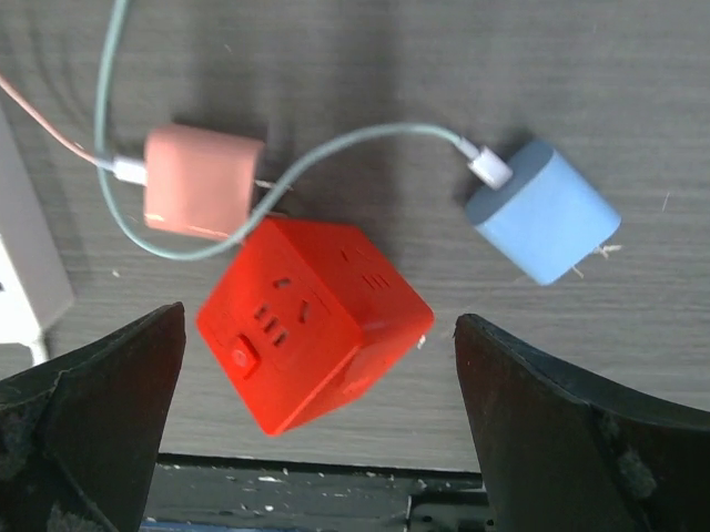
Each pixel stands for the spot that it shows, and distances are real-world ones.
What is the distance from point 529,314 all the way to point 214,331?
0.154 meters

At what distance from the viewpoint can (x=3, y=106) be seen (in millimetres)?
195

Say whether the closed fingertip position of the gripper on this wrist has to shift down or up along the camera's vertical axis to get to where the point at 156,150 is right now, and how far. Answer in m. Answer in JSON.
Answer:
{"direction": "up", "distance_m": 0.061}

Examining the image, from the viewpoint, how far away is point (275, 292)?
0.168 meters

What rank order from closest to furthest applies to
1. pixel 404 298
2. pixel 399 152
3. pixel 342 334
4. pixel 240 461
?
pixel 342 334, pixel 404 298, pixel 399 152, pixel 240 461

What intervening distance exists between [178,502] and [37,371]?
0.270 m

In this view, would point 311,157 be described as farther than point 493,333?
Yes

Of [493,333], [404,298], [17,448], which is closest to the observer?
[17,448]

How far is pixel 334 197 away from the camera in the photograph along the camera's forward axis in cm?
21.5

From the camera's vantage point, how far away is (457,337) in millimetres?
149

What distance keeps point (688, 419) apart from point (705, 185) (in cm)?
18.4

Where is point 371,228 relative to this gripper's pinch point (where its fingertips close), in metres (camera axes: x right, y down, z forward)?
(0.019, -0.034, 0.073)

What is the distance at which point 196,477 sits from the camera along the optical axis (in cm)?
30.2

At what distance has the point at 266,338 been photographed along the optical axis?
169mm

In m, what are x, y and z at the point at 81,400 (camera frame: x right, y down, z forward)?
(-0.051, 0.025, 0.085)

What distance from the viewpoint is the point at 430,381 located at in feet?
0.867

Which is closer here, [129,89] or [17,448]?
[17,448]

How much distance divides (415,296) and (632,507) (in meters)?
0.130

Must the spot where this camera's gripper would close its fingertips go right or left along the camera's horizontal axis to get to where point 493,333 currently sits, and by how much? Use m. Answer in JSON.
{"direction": "right", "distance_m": 0.046}

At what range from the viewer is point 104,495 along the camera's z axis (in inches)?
3.74

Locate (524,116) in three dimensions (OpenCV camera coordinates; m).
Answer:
(0.069, -0.061, 0.199)

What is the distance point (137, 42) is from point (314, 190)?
3.63 inches

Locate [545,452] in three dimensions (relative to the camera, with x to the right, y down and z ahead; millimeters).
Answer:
(35, 35, 90)

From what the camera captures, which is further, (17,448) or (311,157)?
(311,157)

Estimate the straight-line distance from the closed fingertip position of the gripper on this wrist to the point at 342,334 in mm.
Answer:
10

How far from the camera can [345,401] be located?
18.8cm

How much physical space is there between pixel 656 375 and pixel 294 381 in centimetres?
20.6
